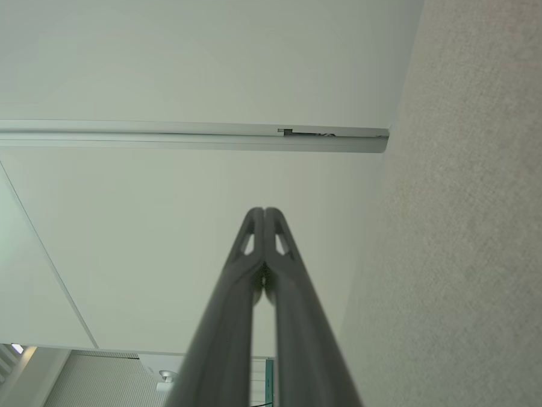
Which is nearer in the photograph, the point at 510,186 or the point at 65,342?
the point at 510,186

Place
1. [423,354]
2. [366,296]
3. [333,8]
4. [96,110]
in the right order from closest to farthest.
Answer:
[423,354] < [366,296] < [333,8] < [96,110]

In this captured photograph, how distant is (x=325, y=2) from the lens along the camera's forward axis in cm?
54.9

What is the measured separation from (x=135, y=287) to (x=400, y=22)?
3.660 ft

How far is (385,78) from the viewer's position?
24.76 inches

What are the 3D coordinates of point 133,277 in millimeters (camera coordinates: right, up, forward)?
(-483, -258, 1031)

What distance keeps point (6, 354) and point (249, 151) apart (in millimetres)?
3346

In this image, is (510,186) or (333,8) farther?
(333,8)

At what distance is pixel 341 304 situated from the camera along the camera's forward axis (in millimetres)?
1080

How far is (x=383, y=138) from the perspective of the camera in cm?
71.7

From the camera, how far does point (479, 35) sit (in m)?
0.202

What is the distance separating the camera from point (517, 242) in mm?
166

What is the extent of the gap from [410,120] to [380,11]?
368 mm

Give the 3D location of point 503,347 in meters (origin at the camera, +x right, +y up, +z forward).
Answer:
(0.141, -0.087, 0.175)

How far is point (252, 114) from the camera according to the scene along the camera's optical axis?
2.246 ft

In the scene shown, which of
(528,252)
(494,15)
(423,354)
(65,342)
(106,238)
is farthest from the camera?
(65,342)

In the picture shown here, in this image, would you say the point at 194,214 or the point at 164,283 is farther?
the point at 164,283

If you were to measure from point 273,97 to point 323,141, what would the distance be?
16.4cm

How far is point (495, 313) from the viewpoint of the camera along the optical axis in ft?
0.593

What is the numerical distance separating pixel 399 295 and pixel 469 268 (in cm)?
12.5

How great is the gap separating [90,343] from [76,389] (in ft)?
6.921

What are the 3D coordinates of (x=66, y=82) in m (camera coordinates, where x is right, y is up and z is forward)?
(-0.465, 0.274, 0.652)

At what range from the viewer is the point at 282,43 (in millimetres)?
594
